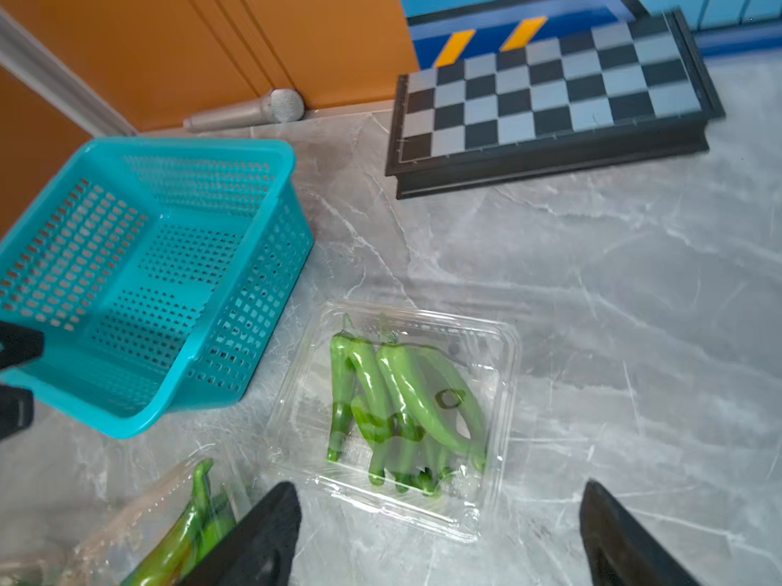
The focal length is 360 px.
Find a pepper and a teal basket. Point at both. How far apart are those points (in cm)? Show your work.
Pepper: pixel (406, 373), depth ≈ 26.1 cm
Teal basket: pixel (148, 262), depth ≈ 49.1 cm
Gap in the image plane ≈ 38.7 cm
Depth gap = 49.1 − 26.1 = 23.0 cm
Total distance = √(gap in the image plane² + depth gap²) = √(38.7² + 23.0²) = 45.0 cm
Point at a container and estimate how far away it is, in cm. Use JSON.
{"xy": [480, 343], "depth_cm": 32.1}
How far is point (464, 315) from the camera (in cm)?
33.7
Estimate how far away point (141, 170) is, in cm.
45.4
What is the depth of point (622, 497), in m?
0.249
